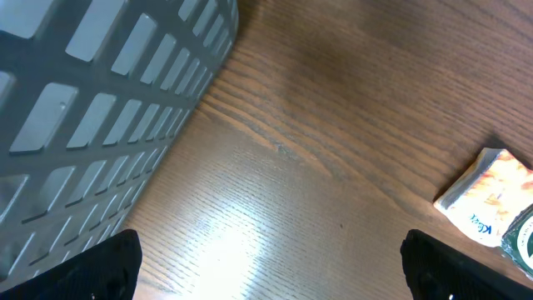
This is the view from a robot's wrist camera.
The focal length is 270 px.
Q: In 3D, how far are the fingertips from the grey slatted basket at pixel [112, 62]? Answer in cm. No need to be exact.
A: 10 cm
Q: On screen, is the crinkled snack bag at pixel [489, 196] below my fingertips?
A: no
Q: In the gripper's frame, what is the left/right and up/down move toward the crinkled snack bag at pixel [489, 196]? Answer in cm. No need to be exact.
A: right by 19 cm and down by 6 cm
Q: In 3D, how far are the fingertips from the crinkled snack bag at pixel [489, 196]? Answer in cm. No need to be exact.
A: 23 cm
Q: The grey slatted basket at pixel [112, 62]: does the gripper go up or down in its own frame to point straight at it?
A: up
